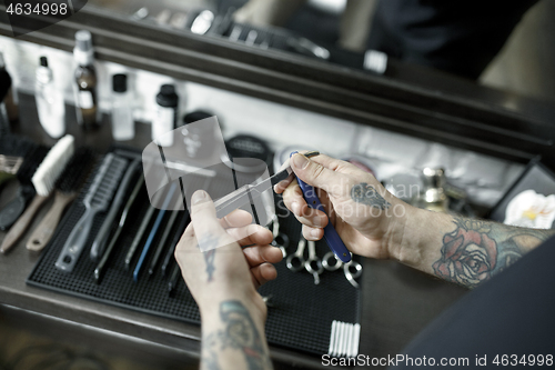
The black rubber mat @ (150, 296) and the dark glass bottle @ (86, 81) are 34.2 centimeters apart.
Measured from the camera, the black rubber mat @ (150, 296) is 68.2 centimeters away.
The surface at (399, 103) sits 80.3 centimeters from the camera.
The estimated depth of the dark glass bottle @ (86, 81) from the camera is 79.4 centimeters.
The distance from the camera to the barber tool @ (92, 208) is 73.0 centimeters.
